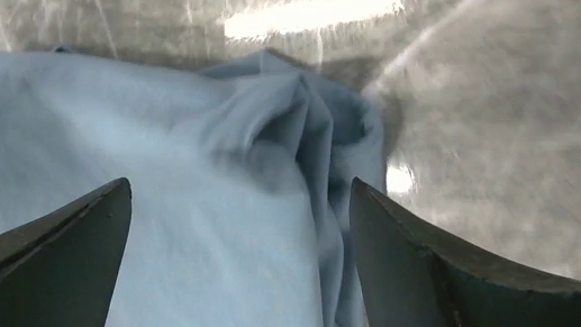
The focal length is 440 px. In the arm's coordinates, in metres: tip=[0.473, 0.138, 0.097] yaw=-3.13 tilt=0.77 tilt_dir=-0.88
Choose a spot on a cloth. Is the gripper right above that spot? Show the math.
Cloth: at (238, 311)
Going straight down, the gripper lands at: (295, 155)
Gap right in the image ≈ -0.027 m
Gap up in the image ≈ -0.088 m
Image right, in the arm's axes = (cos(yaw), sin(yaw)) = (cos(-3.13), sin(-3.13)) = (-1.000, -0.012)
Image up, in the arm's axes = (-sin(yaw), cos(yaw)) = (0.012, -1.000)
Move = gap right · image right + gap up · image up = -0.027 · (-1.000, -0.012) + (-0.088) · (0.012, -1.000) = (0.026, 0.088) m
New position = tip + move = (0.473, 0.138) + (0.026, 0.088) = (0.499, 0.226) m
Length of the move = √(0.026² + 0.088²) = 0.092 m
Lined up (within 0.02 m)? 0.092 ≥ 0.02, so no
